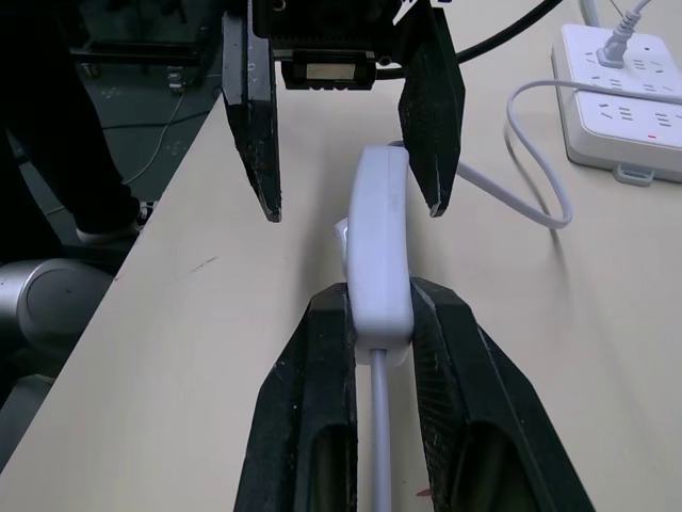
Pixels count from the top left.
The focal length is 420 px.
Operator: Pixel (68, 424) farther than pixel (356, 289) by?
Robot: 9.3 centimetres farther.
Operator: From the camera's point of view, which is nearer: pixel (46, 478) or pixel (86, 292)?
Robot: Looks like pixel (46, 478).
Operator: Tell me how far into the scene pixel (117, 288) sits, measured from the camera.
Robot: 22.1 centimetres, roughly.
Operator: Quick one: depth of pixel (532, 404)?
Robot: I'd say 6.2 centimetres.
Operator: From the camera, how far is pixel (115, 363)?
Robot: The depth is 19.6 centimetres.
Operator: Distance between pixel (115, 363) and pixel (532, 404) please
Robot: About 19.1 centimetres apart.
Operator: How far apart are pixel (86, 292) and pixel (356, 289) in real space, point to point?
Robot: About 33.8 centimetres.
